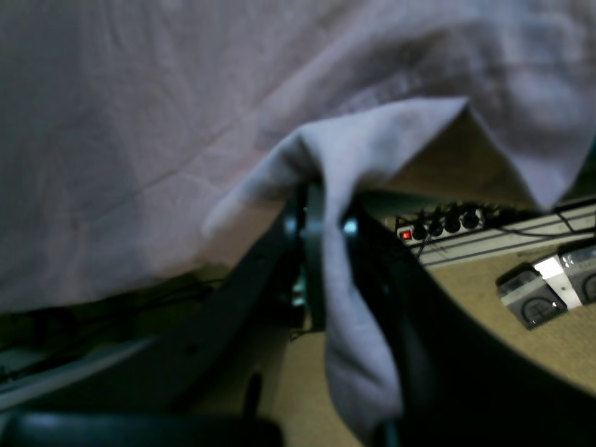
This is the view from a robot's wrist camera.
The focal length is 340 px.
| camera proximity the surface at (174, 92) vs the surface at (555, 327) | the surface at (174, 92) |
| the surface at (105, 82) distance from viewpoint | 30 centimetres |
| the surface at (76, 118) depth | 34 centimetres |
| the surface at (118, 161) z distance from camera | 30 centimetres |
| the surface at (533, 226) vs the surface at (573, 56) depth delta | 61 centimetres |
